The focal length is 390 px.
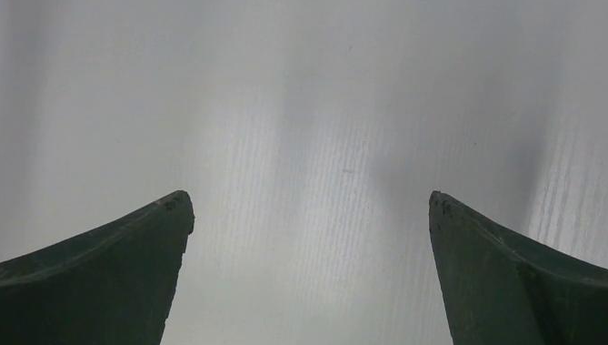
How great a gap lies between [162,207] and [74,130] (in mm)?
272

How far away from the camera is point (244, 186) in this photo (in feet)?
0.893

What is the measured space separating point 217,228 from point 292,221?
0.061 m

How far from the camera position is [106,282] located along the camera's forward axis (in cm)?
9.6

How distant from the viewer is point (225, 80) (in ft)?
0.895

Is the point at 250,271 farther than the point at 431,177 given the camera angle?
Yes

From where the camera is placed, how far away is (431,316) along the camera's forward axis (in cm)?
22.2

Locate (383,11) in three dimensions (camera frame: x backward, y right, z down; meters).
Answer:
(-0.221, 0.046, -0.094)

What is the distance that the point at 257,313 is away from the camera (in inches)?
10.81

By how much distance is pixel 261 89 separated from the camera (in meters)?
0.261

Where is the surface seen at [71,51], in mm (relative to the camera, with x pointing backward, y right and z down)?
(-342, -202, -106)

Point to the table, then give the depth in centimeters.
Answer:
[313,103], 24.5 centimeters

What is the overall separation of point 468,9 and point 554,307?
7.16 inches

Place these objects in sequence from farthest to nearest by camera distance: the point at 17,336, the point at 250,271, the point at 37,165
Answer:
the point at 37,165 → the point at 250,271 → the point at 17,336

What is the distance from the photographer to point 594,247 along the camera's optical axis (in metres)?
0.184

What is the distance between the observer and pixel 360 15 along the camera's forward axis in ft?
0.747

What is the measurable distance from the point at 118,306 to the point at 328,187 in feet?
0.517

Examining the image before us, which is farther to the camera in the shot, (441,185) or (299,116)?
(299,116)
